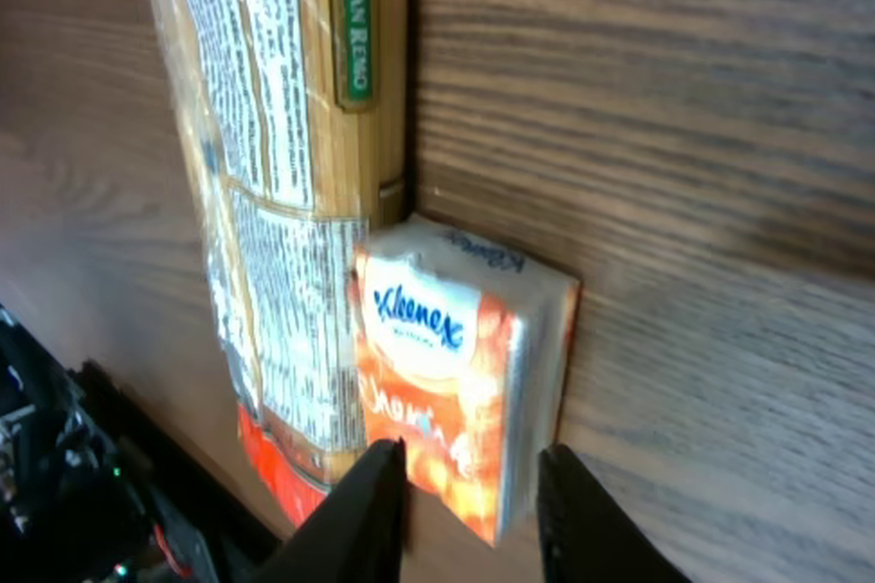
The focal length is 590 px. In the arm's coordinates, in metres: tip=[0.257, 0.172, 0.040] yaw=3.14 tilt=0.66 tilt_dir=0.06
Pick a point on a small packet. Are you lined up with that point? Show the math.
Small packet: pixel (467, 310)
Spot straight below the gripper: (617, 329)
Offset right in the image ≈ -0.024 m
Offset up in the image ≈ 0.008 m
Image right, in the arm's axes = (cos(yaw), sin(yaw)) = (cos(3.14), sin(3.14)) = (-1.000, 0.002)
Image up, in the arm's axes = (-sin(yaw), cos(yaw)) = (-0.002, -1.000)
Move = offset right · image right + offset up · image up = -0.024 · (-1.000, 0.002) + 0.008 · (-0.002, -1.000) = (0.024, -0.008) m
Target = tip + move = (0.257, 0.172) + (0.024, -0.008) = (0.281, 0.164) m
Length of the move = √(0.024² + (-0.008)²) = 0.025 m
Lined up (within 0.02 m)? 0.025 ≥ 0.02, so no
